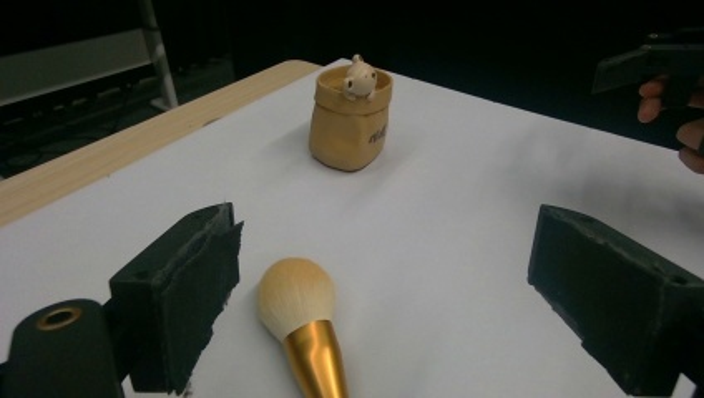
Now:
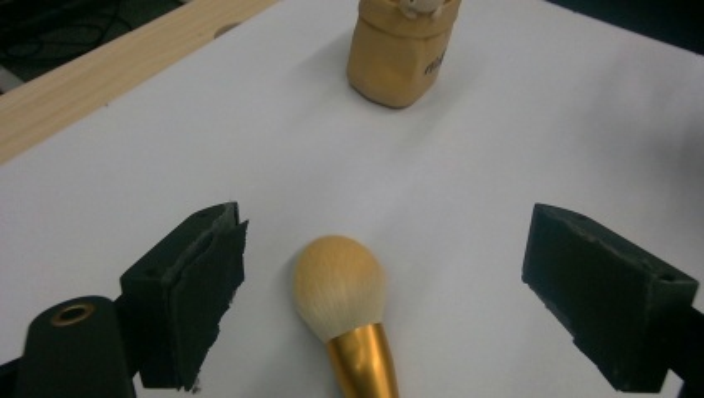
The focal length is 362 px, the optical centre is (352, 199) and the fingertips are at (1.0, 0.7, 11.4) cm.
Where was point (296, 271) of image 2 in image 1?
[260, 284]
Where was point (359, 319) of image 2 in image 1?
[310, 316]
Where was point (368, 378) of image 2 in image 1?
[318, 365]
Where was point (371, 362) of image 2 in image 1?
[319, 351]
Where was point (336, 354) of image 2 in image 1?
[290, 346]
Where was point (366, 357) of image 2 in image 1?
[315, 347]
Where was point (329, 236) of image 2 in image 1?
[289, 256]
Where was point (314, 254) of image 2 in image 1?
[275, 268]
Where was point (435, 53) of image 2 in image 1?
[376, 127]
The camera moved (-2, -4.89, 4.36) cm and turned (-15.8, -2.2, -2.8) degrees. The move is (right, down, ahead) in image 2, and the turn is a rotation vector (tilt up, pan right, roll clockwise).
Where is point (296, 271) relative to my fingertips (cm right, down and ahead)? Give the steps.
In image 1: (260, 284)
Lens distortion: small
Without the rotation = (260, 284) rotated by (15.8, 2.2, 2.8) degrees = (275, 178)
Shift in y = 178 - 271 = -93 px
Pixels from centre = 178 - 199 = -21 px
Depth = (focal length * move down - pixels from centre * move ahead) / shift = (362 * (-4.89) - (-21) * 4.36) / (-93) = (-1770.18 - (-91.56)) / (-93) = -1678.62 / (-93) = 18.0 cm
Right of the camera = (x - centre x) * depth / focal length = (296 - 352) * 18.0 / 362 = -2.8 cm
Down from the camera = (y - centre y) * depth / focal length = (271 - 199) * 18.0 / 362 = 3.6 cm
Offset = (right, down, depth) - fingertips = (-2.8, 3.6, 18.0) - (1.0, 0.7, 11.4) = (-3.8, 2.9, 6.6) cm
Between the fingers? no
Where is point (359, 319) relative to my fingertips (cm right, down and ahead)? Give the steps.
In image 1: (310, 316)
Lens distortion: small
Without the rotation = (310, 316) rotated by (15.8, 2.2, 2.8) degrees = (323, 210)
Shift in y = 210 - 319 = -109 px
Pixels from centre = 210 - 199 = 11 px
Depth = (focal length * move down - pixels from centre * move ahead) / shift = (362 * (-4.89) - 11 * 4.36) / (-109) = (-1770.18 - 47.96) / (-109) = -1818.14 / (-109) = 16.7 cm
Right of the camera = (x - centre x) * depth / focal length = (359 - 352) * 16.7 / 362 = 0.3 cm
Down from the camera = (y - centre y) * depth / focal length = (319 - 199) * 16.7 / 362 = 5.5 cm
Offset = (right, down, depth) - fingertips = (0.3, 5.5, 16.7) - (1.0, 0.7, 11.4) = (-0.7, 4.8, 5.3) cm
Between the fingers? no
